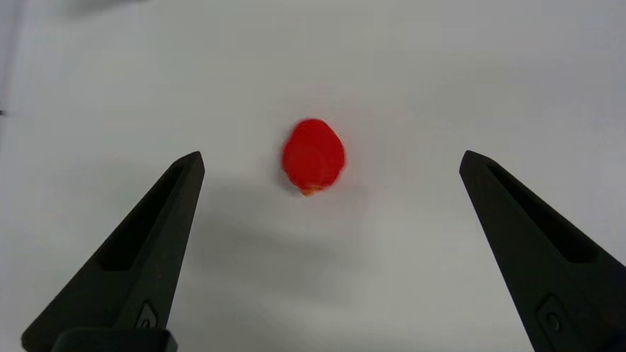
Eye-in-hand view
which is nearer, point column 459, row 319 or point column 271, row 93
Answer:
point column 459, row 319
Can you tell how far point column 304, row 34 is from the camera? In inches, please. Leave out the unit.
Answer:
10.5
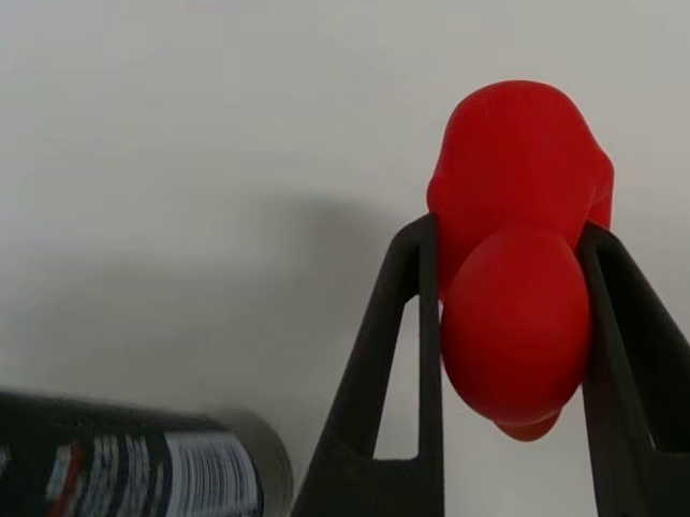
which is nearer, point column 153, row 263 or point column 482, row 476
Answer:
point column 482, row 476
Can you tell how far point column 234, row 507 is from the camera? In inches, please. Leave out the unit.
Answer:
7.5
